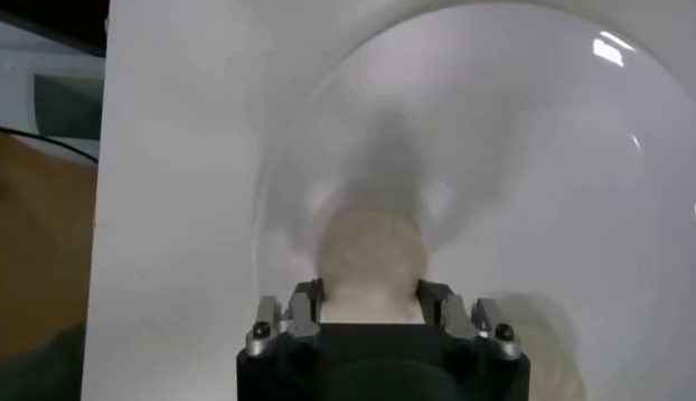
### Compared with the spot at (x=255, y=56), is the spot at (x=39, y=263) closer to the camera? Answer yes or no.
no

### Compared with the spot at (x=15, y=356), is the plate baozi @ (x=369, y=254) closer to the camera? Answer yes or no.
yes

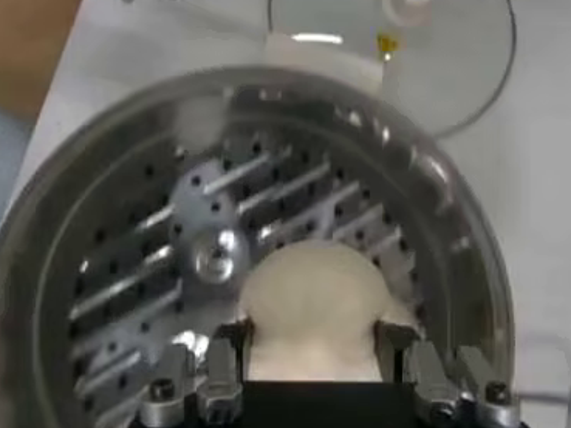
### Compared with the spot at (x=499, y=329), is the spot at (x=212, y=132) closer to the camera? Answer yes or no.
no

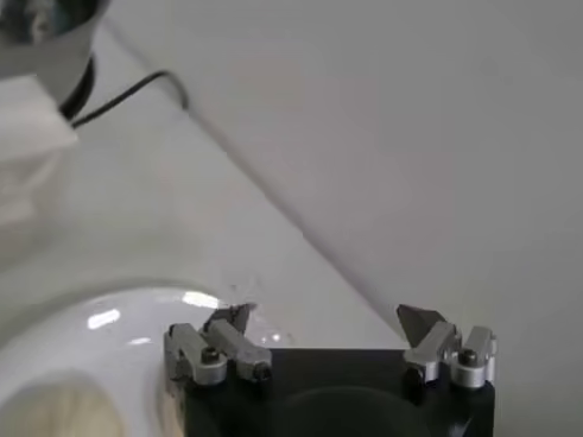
### Compared with the spot at (x=154, y=134), is the baozi @ (x=48, y=411) closer to the camera? Answer yes or no.
yes

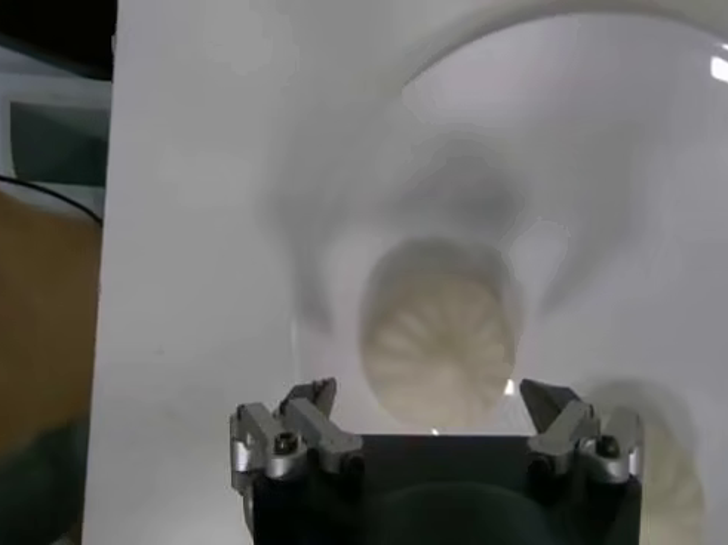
### Compared with the spot at (x=374, y=214), is the spot at (x=380, y=453) closer to the camera? Answer yes or no.
yes

